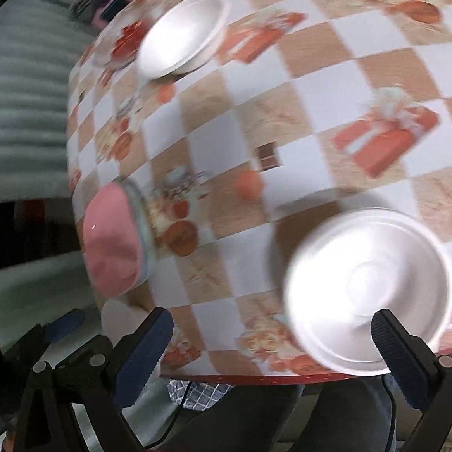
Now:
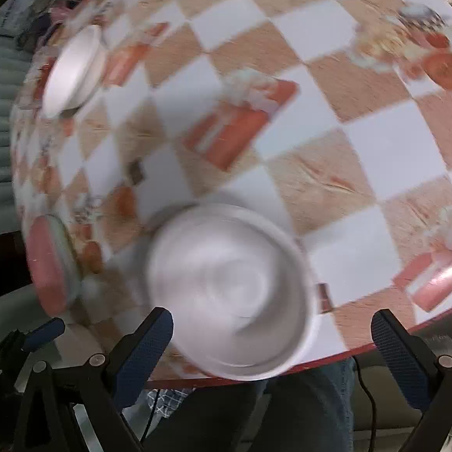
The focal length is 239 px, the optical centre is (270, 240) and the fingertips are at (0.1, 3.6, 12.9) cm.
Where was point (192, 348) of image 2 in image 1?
[313, 340]
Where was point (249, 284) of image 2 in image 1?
[374, 286]
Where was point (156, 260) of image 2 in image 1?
[308, 251]
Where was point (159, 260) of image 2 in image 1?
[310, 252]
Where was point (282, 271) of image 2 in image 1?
[412, 277]
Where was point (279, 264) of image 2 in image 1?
[410, 271]
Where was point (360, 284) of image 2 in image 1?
out of view
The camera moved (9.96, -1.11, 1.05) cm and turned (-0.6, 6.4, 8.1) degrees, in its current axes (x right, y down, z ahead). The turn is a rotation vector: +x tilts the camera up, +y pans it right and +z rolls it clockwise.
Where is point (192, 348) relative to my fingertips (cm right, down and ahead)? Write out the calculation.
Same point in image 1: (313, 340)
Lens distortion: too large to triangulate
Depth by eye: about 18.8 cm
Right of the camera: about -7.0 cm
Down from the camera: about 9.5 cm
Offset = (right, down, depth) - fingertips = (-7.0, 9.5, 18.8) - (0.1, 3.6, 12.9) = (-7.1, 5.9, 5.9) cm
Between the fingers? no
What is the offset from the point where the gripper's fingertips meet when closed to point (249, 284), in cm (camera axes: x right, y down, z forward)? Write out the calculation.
Same point in image 1: (374, 286)
Lens distortion: too large to triangulate
Depth by eye: about 20.5 cm
Right of the camera = (x - centre x) * depth / focal length = (249 - 270) * 20.5 / 239 = -1.8 cm
Down from the camera = (y - centre y) * depth / focal length = (284 - 240) * 20.5 / 239 = 3.8 cm
Offset = (right, down, depth) - fingertips = (-1.8, 3.8, 20.5) - (0.1, 3.6, 12.9) = (-1.9, 0.2, 7.6) cm
Between the fingers? no
